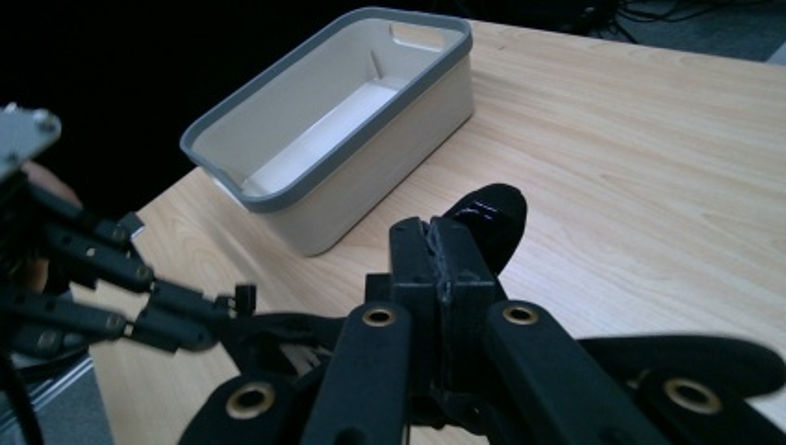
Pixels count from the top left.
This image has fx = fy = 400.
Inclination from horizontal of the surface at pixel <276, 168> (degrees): 3
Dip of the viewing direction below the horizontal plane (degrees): 48
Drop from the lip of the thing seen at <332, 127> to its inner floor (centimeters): 8.6
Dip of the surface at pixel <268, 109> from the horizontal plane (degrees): 87
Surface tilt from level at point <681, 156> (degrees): 0
